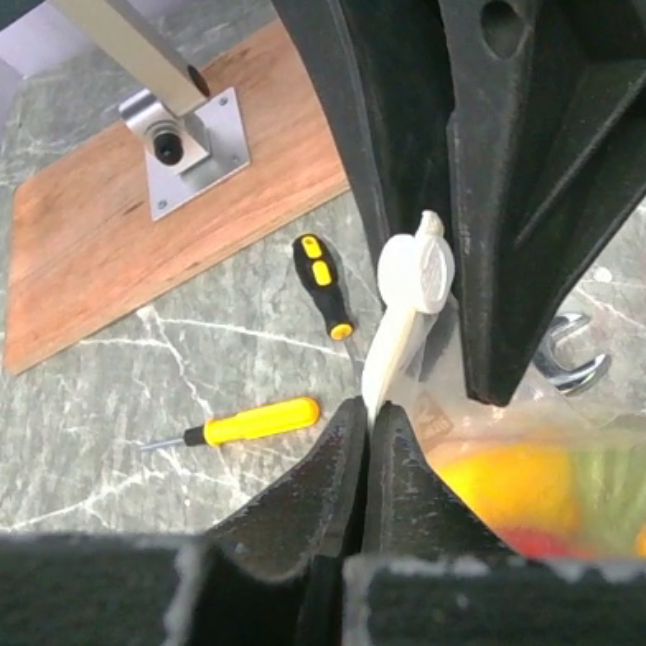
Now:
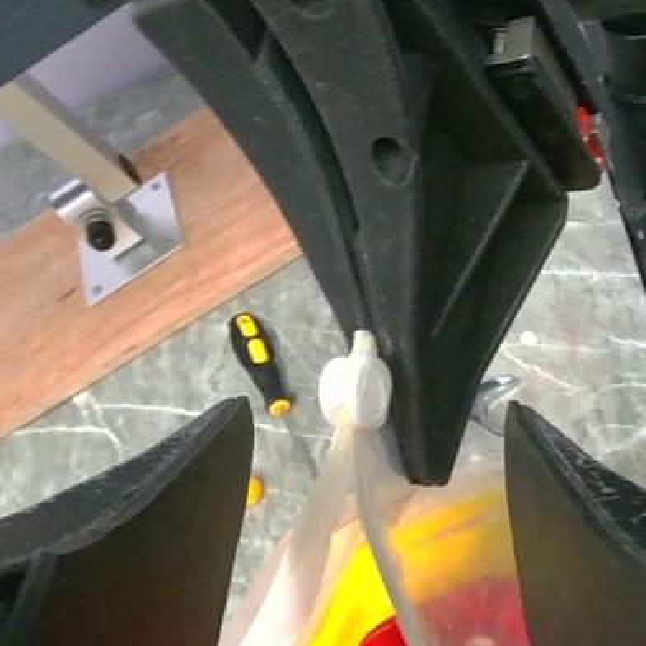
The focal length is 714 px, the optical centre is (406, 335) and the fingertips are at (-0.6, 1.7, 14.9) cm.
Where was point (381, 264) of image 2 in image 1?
[472, 151]
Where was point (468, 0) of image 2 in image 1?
out of view
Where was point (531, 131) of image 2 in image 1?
out of view
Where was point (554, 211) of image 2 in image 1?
out of view
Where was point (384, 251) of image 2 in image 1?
[478, 136]
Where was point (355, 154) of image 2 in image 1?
[462, 18]
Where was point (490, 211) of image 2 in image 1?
[603, 114]
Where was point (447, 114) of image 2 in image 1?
out of view
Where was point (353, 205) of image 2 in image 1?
[451, 79]
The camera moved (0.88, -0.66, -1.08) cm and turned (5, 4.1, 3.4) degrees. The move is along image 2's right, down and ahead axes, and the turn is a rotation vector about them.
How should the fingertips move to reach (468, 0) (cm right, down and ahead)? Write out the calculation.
In image 1: out of view, so can't triangulate
Estimated depth ≈ 14.9 cm
Right of the camera = (x - centre x) · depth / focal length = (468 - 406) · 14.9 / 714 = 1.3 cm
Down from the camera = (y - centre y) · depth / focal length = (0 - 335) · 14.9 / 714 = -7.0 cm
From the fingertips = (right, down, depth) - fingertips = (1.3, -7.0, 14.9) - (-0.6, 1.7, 14.9) = (1.9, -8.7, 0.0) cm
Would the fingertips close on that exact spot? no
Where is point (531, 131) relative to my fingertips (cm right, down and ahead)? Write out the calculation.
In image 1: out of view, so can't triangulate
Estimated depth ≈ 16.2 cm
Right of the camera = (x - centre x) · depth / focal length = (531 - 406) · 16.2 / 714 = 2.8 cm
Down from the camera = (y - centre y) · depth / focal length = (131 - 335) · 16.2 / 714 = -4.6 cm
From the fingertips = (right, down, depth) - fingertips = (2.8, -4.6, 16.2) - (-0.6, 1.7, 14.9) = (3.4, -6.3, 1.3) cm
Would the fingertips close on that exact spot? no
